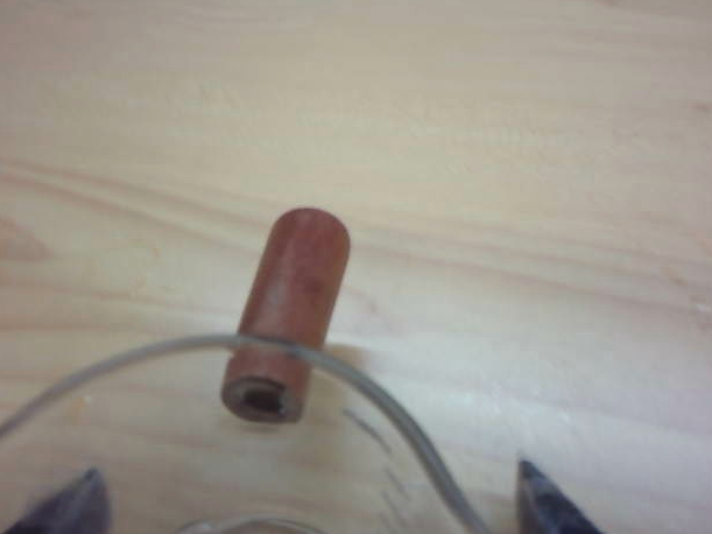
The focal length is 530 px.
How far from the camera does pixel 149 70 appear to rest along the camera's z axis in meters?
0.23

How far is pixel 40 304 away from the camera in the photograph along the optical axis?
150 mm

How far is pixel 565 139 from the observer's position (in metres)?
0.17

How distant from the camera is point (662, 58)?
20.0cm

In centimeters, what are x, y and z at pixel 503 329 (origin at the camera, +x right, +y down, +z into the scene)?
(3.7, 1.6, 13.2)

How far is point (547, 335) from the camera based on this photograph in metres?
0.13

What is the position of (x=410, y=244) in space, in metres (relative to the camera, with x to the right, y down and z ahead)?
(0.016, -0.007, 0.152)

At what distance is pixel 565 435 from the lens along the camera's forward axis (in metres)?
0.12

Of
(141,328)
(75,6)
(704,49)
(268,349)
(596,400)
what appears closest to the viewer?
(268,349)

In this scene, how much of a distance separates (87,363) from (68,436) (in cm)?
1.9

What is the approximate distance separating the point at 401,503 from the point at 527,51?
17.8 centimetres

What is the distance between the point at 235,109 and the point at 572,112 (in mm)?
122

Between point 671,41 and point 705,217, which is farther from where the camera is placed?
point 671,41

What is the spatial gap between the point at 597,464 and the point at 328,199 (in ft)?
0.34

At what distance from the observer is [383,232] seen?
156 mm

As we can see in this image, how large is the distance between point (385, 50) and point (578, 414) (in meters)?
0.16

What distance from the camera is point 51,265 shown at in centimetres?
15.9

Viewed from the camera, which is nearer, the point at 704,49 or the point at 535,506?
the point at 535,506

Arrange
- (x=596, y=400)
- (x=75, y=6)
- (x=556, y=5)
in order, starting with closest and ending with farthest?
(x=596, y=400), (x=556, y=5), (x=75, y=6)

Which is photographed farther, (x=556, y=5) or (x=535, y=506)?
(x=556, y=5)

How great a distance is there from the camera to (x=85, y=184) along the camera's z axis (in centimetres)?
18.1

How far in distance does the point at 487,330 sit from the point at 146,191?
4.68 inches

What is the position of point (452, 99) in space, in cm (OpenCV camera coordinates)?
(3.6, -6.1, 19.5)
